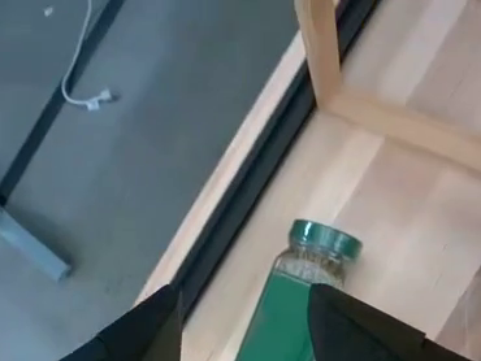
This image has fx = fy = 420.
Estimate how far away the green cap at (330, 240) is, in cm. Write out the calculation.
True size ≈ 4.5 cm
Edges: (291, 227), (360, 250)
Apparent size = √((360 − 291)² + (250 − 227)²) = 73 px
Distance from the camera = focal length × true size ÷ apparent size = 420 × 4.5 ÷ 73 = 25.9 cm
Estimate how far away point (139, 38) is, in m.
1.467
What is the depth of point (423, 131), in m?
0.291
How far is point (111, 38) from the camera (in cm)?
151.5
